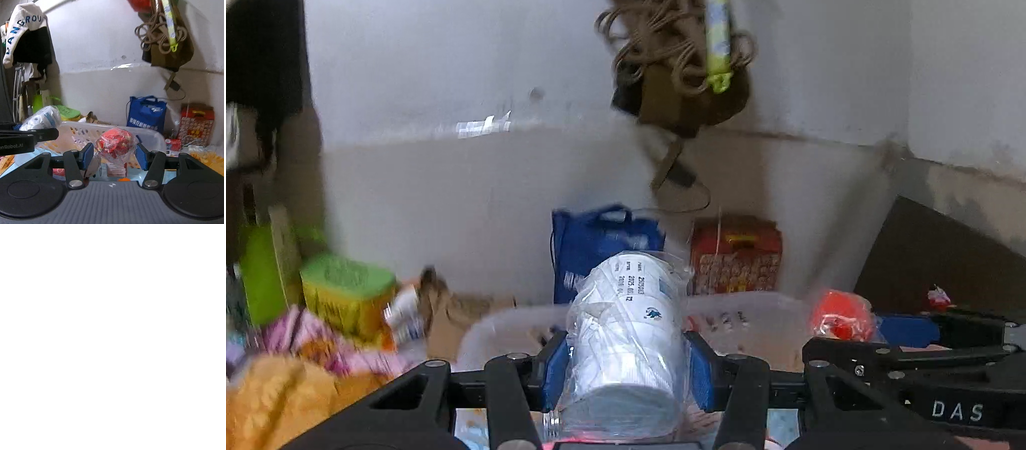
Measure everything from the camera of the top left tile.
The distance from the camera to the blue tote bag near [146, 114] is 77 centimetres.
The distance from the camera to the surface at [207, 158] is 60 centimetres.
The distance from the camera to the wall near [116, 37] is 82 centimetres.
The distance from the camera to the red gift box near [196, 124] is 76 centimetres.
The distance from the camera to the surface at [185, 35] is 41 centimetres.
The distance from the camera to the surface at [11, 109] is 196 centimetres.
